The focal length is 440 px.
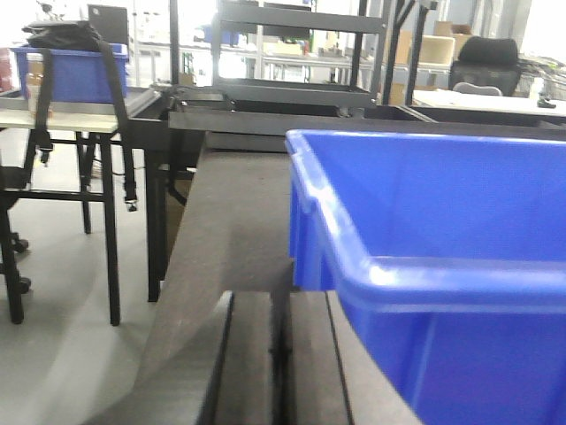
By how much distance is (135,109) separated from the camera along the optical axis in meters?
1.523

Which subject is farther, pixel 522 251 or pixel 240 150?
pixel 240 150

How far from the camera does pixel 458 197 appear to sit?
1.825 feet

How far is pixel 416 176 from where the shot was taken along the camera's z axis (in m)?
0.545

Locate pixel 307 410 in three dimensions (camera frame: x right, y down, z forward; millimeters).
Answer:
(5, 36, 73)

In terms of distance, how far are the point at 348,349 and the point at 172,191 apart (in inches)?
57.54

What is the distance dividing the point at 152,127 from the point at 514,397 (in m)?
1.298

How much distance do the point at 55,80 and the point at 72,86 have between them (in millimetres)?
50

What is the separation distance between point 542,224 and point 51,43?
1.430 meters

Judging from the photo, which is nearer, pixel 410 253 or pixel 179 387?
pixel 179 387

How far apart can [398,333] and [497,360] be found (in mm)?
63

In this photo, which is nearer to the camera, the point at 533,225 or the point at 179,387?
the point at 179,387

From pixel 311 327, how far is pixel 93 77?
150.5cm

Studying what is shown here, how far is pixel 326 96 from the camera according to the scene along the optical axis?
5.745ft

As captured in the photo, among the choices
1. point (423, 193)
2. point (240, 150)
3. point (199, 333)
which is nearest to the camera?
point (199, 333)

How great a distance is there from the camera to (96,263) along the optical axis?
2.009 m

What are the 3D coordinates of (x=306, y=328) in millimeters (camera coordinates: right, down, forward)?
(7, 29, 94)

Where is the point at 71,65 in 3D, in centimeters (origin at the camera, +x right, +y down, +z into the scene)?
(-64.1, -40.8, 138.4)

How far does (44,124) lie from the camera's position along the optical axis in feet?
4.163

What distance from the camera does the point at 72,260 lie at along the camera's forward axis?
2.025 meters

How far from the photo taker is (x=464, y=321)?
9.39 inches

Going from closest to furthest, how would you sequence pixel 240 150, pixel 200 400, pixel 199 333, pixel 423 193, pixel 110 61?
1. pixel 200 400
2. pixel 199 333
3. pixel 423 193
4. pixel 240 150
5. pixel 110 61

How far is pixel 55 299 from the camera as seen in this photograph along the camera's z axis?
5.778 ft
